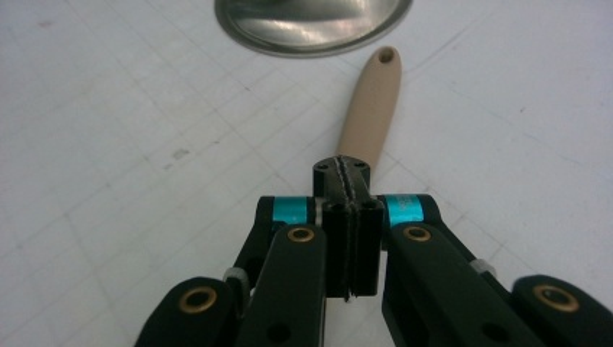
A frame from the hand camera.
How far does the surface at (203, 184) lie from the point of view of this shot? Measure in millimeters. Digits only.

162

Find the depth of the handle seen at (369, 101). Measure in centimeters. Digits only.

16.6

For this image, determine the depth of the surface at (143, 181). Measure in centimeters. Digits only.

16.7

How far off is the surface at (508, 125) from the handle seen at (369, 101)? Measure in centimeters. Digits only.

7.3

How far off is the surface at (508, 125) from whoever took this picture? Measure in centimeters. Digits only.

16.4

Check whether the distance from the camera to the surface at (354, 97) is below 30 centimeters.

yes

